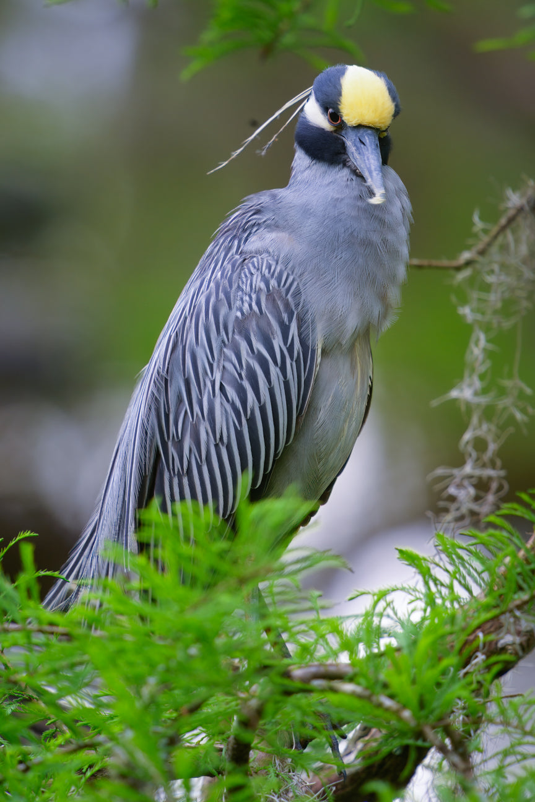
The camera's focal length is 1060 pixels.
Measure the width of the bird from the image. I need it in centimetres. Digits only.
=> 15.7
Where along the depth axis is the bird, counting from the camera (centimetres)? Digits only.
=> 77.2
